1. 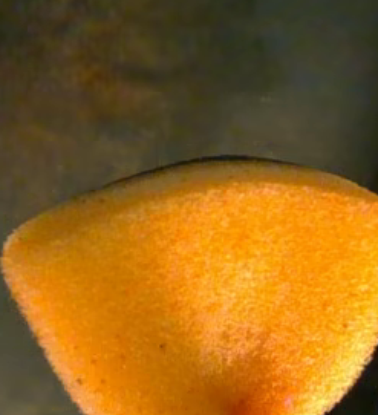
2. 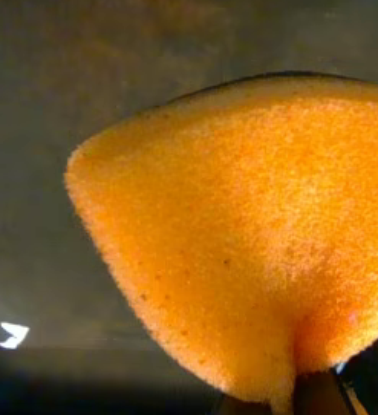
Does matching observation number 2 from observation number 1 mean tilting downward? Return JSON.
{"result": "yes"}

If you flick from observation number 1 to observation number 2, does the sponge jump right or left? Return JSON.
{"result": "right"}

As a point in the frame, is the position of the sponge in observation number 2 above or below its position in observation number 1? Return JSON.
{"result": "above"}

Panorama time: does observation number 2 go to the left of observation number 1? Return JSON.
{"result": "yes"}

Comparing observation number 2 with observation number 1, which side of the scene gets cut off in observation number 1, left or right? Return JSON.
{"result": "left"}

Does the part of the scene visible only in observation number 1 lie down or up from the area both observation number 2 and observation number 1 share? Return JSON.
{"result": "up"}

